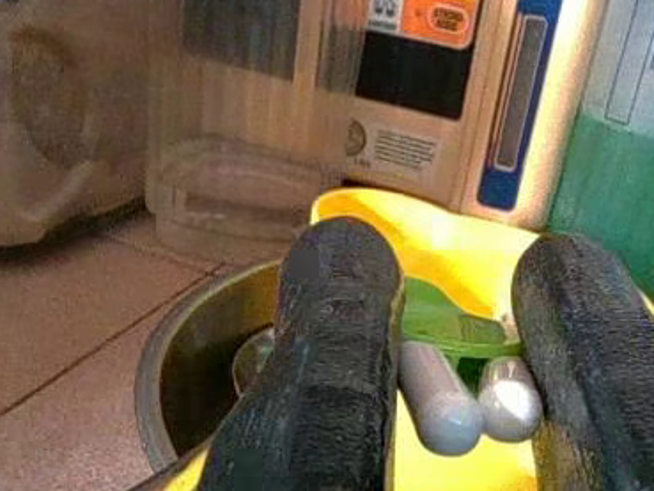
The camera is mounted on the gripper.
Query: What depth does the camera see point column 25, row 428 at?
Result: 0.218 meters
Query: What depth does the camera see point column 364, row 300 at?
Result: 0.083 meters
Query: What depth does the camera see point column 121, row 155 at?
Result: 0.308 meters
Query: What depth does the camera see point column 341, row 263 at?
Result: 0.092 meters
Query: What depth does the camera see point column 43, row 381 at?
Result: 0.236 meters
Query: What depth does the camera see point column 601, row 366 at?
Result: 0.068 meters
